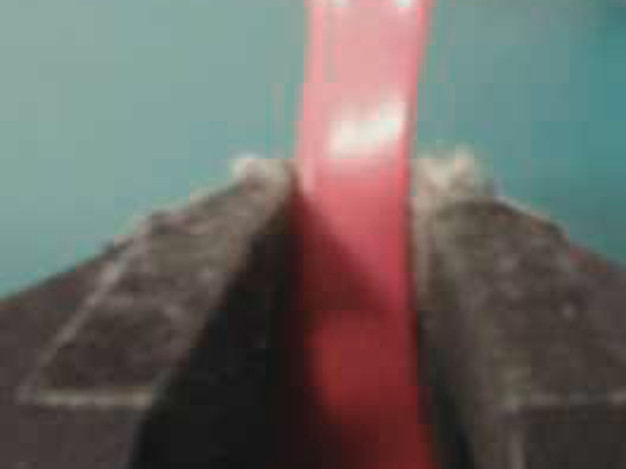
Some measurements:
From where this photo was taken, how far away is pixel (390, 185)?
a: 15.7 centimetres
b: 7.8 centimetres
a
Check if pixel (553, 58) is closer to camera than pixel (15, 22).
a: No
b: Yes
b
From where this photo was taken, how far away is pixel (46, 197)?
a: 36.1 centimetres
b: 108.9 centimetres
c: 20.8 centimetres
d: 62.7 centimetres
a
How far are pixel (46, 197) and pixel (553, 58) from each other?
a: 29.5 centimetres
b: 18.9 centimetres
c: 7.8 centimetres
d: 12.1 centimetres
d
